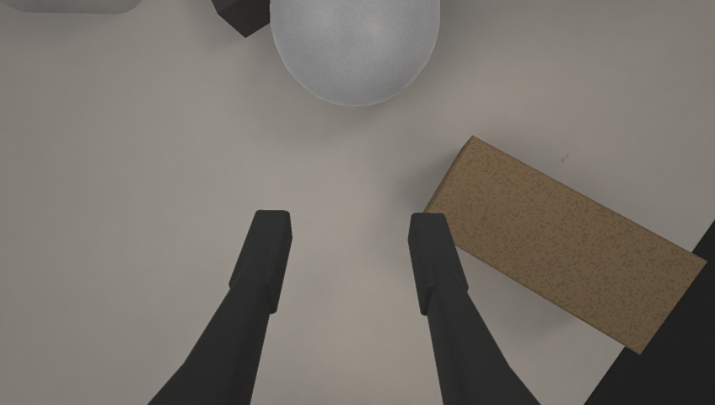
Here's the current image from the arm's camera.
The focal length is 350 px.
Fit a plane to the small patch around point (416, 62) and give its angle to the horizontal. ~78 deg
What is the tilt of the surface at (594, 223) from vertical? ~90 deg
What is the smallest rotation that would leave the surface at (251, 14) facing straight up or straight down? ~90 deg
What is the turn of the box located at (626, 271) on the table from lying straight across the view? ~30 deg
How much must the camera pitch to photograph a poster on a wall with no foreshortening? ~79 deg
